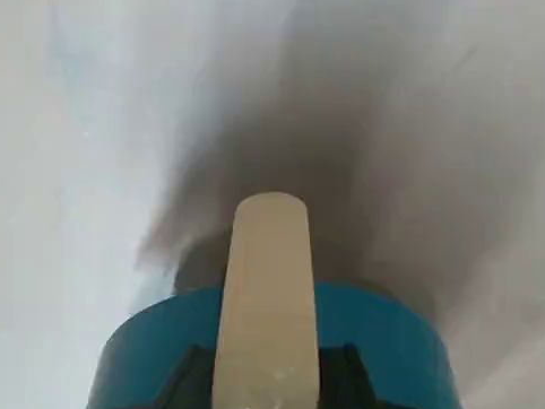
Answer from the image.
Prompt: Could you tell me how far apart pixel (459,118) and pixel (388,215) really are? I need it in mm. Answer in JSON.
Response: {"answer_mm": 69}

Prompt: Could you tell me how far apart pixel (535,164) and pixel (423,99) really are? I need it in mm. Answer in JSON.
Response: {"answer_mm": 81}

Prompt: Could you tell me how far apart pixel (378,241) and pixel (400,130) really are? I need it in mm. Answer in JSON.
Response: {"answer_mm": 74}

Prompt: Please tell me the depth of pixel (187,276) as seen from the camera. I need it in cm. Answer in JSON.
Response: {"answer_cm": 29.0}

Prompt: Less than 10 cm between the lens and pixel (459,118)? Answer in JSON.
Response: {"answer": false}

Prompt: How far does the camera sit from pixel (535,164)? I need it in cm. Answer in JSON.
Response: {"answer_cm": 24.5}

